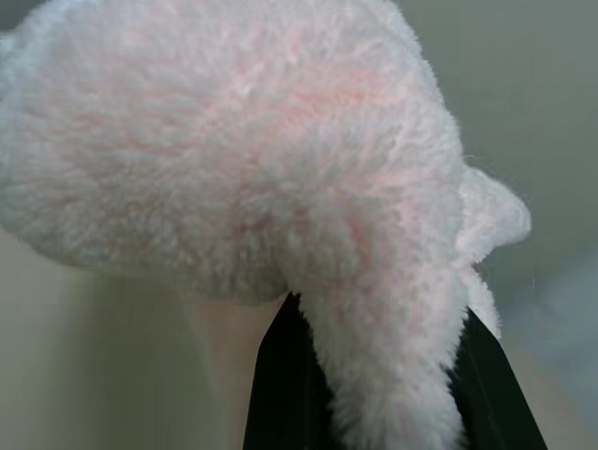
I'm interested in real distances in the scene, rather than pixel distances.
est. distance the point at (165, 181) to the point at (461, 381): 5 centimeters
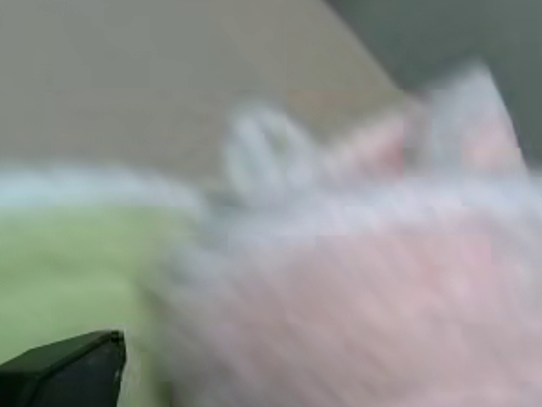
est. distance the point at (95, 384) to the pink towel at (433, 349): 4 centimeters
